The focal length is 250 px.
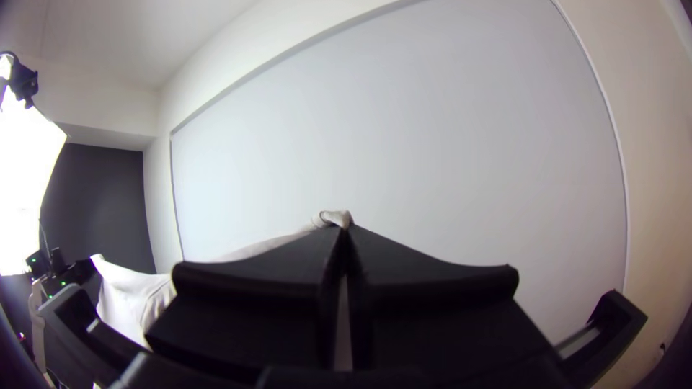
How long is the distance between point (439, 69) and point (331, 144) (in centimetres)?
36.9

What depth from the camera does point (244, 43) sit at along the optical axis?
892mm

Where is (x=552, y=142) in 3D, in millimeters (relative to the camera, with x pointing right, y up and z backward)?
(530, 56, -465)

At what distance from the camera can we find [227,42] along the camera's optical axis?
951 millimetres

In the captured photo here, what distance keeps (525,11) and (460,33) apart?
24.8 centimetres

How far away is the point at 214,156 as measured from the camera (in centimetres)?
94.2

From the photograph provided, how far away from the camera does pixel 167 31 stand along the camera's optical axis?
91.3 centimetres

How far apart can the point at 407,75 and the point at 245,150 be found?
2.011ft

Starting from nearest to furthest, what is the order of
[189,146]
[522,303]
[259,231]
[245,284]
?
[245,284], [522,303], [259,231], [189,146]

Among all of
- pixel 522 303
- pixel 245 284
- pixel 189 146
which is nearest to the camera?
pixel 245 284

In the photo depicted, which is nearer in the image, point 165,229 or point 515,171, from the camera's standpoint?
point 515,171

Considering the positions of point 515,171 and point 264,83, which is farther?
point 264,83

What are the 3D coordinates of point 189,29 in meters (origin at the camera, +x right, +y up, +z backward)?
(-0.804, 0.704, -0.960)

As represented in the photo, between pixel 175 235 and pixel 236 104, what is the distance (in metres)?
0.845

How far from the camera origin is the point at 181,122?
42.69 inches

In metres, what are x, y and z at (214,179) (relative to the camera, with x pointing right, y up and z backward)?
(-0.545, -0.061, -0.936)

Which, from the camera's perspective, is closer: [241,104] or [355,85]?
[355,85]

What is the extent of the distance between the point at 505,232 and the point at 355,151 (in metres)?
0.460

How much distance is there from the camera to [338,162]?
0.699m

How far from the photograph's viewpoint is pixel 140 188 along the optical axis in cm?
133.3

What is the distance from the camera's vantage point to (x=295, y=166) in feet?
2.496

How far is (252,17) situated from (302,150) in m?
0.667

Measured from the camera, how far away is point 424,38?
1.980ft
